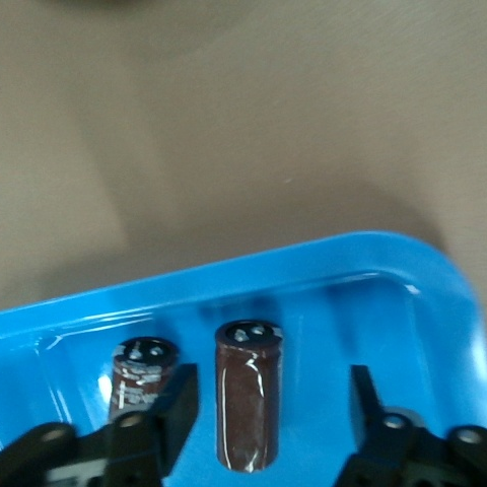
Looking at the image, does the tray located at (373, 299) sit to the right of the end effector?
yes
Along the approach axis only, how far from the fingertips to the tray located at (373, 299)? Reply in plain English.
In the pointing direction, the distance still to close between the jaws and the tray located at (373, 299) is 0.005 meters.
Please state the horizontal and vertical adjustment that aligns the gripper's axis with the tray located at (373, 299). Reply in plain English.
In the gripper's frame, pointing the fingers straight at the tray located at (373, 299) calls for a shift of 0.043 meters to the right and 0.040 meters up.
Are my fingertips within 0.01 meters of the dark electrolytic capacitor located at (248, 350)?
no
